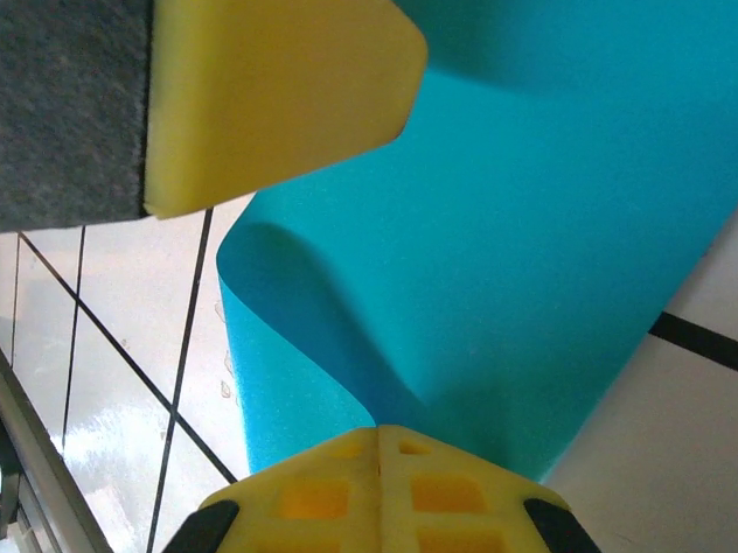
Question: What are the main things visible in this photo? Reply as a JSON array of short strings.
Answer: ["teal sheet", "yellow gripper fingers", "yellow and dark grey object", "light tiled surface with dark lines", "grey rail-like object"]

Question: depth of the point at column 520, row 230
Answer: around 8.2 centimeters

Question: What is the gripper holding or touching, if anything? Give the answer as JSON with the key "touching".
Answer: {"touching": "teal sheet"}

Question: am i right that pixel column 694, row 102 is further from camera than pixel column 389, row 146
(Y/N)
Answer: N

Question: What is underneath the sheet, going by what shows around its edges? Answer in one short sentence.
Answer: A light tiled surface with dark lines is underneath the sheet.

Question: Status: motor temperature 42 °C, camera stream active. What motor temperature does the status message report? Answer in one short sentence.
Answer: The reported motor temperature is 42 °C.

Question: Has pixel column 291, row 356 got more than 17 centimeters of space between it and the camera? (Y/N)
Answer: N

